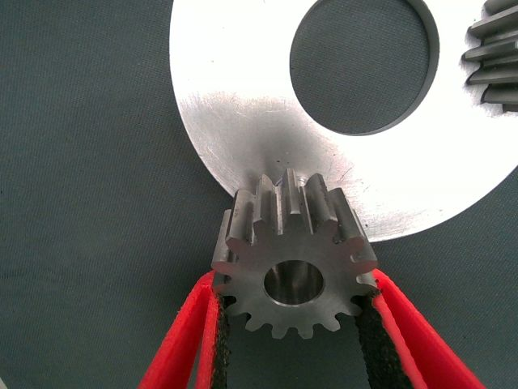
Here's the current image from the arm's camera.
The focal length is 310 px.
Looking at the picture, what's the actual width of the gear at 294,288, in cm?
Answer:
4 centimetres.
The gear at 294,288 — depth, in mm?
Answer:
85 millimetres.
